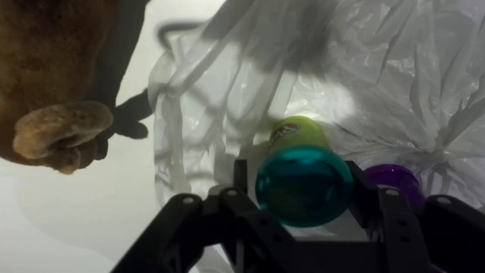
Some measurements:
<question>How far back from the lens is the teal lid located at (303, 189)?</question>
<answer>Roughly 5.6 inches.</answer>
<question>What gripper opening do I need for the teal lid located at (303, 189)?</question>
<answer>1.9 inches</answer>
